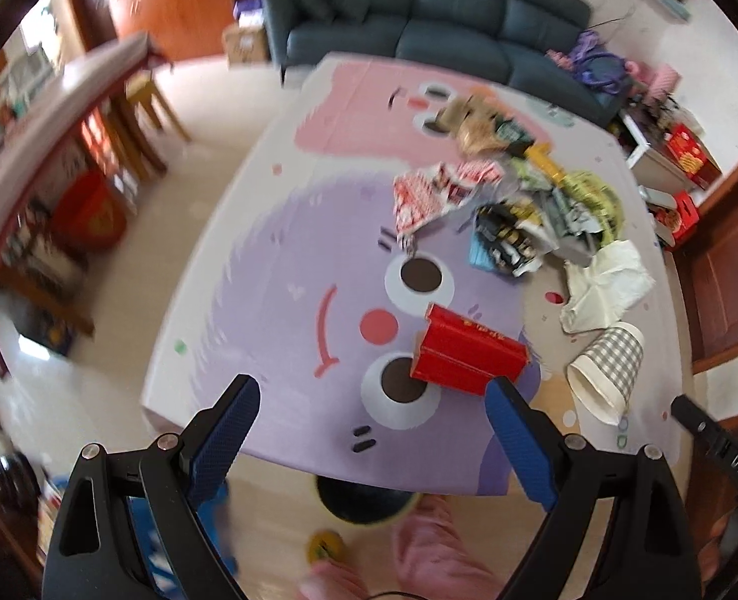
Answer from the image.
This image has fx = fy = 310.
Prompt: Could you estimate how far pixel 538,514 is from the camera?
A) 17.2 inches
B) 30.2 inches
Response: B)

Prompt: distance camera pixel 260,369
A) 5.4 inches
B) 10.4 inches
Response: B)

Prompt: What is the distance between the camera and pixel 261,104?
A) 56.4 inches
B) 36.6 inches
C) 86.9 inches
D) 133.9 inches
Response: A)

Prompt: ok so pixel 593,117 and pixel 244,195, which one is further away from the camera in this shot
A) pixel 244,195
B) pixel 593,117
Response: B)

